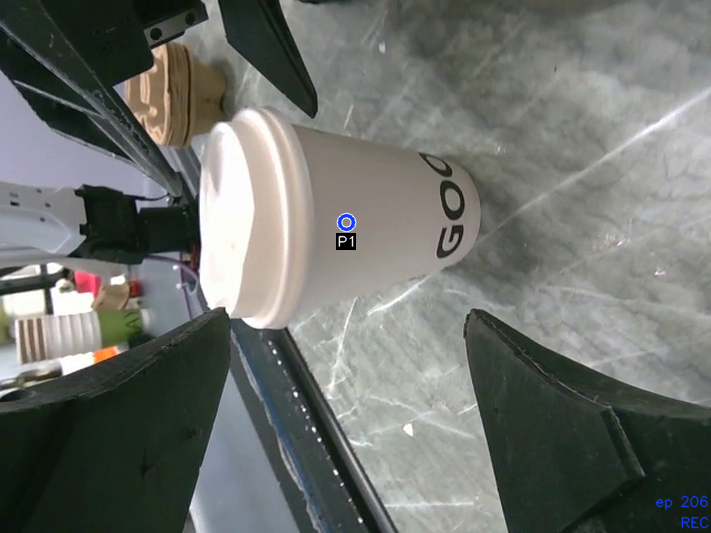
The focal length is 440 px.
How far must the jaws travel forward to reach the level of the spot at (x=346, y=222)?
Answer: 3.3 cm
